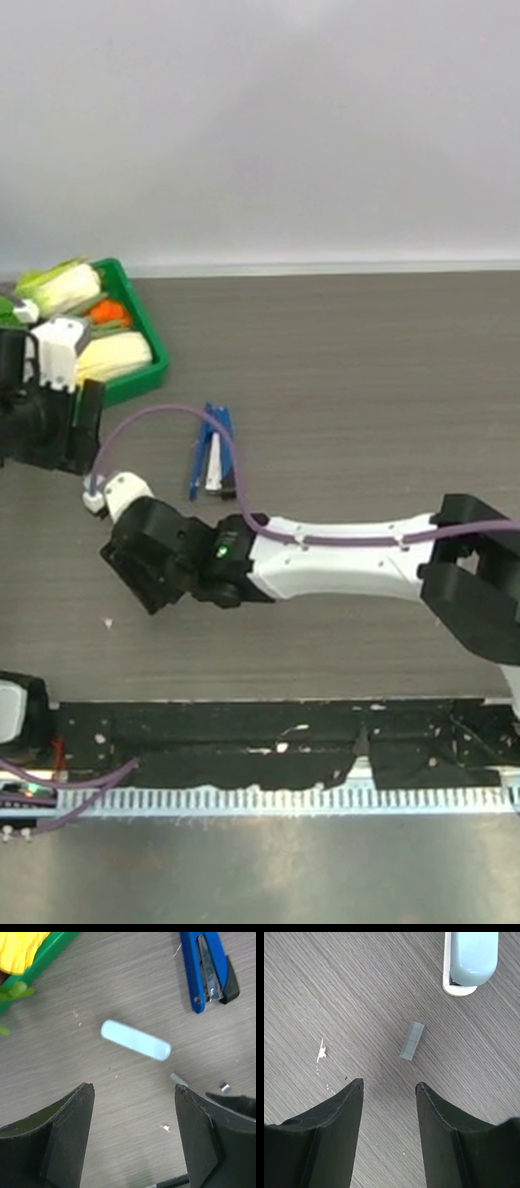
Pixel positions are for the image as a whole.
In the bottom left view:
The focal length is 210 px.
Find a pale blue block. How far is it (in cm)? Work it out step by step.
Location: (135, 1040)
Edge pixels: (101, 1026), (170, 1053)
Size in the image = sqrt((170 - 101)^2 + (1053 - 1026)^2) = 74 px
Real size: about 10.4 cm
Depth = focal length * real size / size in the image = 210 * 10.4 / 74 = 29.5 cm
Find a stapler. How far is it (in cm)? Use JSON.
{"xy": [208, 971], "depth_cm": 30.3}
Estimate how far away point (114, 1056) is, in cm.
34.2
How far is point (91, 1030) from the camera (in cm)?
33.3
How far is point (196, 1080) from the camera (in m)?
0.354
